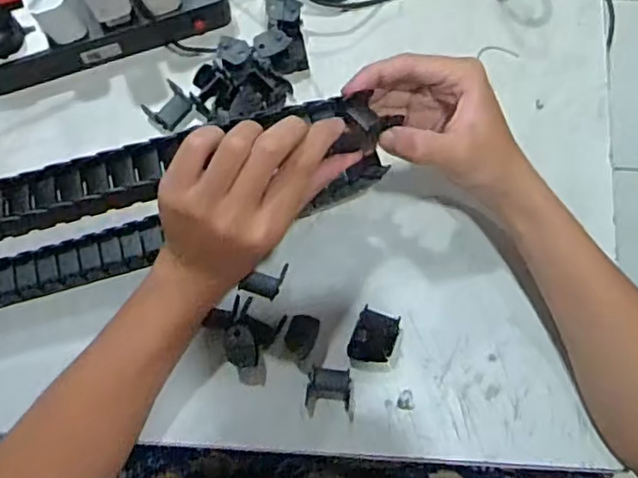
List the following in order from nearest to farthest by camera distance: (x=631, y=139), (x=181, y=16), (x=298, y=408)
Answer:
(x=298, y=408), (x=181, y=16), (x=631, y=139)

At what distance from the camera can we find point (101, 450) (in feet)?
1.335

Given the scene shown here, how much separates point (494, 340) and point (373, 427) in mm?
110

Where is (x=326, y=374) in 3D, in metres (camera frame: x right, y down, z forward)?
(0.005, 0.095, 0.437)

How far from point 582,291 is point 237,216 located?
233mm

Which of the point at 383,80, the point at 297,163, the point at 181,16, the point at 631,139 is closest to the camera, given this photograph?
the point at 297,163

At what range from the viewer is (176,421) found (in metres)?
0.442

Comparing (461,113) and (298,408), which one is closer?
(461,113)

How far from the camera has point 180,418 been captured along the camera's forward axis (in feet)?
1.454

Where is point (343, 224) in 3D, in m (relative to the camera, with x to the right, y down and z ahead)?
(0.019, -0.011, 0.477)

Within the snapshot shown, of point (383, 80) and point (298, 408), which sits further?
point (298, 408)

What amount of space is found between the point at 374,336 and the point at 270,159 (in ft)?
0.567

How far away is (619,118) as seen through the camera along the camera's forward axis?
146.6cm

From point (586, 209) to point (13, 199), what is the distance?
40.9 centimetres

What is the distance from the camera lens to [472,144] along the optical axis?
0.378 m

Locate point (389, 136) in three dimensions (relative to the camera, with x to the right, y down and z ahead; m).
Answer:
(0.042, -0.061, 0.371)

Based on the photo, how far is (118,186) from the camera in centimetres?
36.2

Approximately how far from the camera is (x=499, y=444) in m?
0.443

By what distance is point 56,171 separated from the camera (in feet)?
1.224

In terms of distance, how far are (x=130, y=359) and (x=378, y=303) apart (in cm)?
17.9

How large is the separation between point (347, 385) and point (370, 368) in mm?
24

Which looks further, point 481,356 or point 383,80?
point 481,356

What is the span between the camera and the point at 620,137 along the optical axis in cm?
146.0
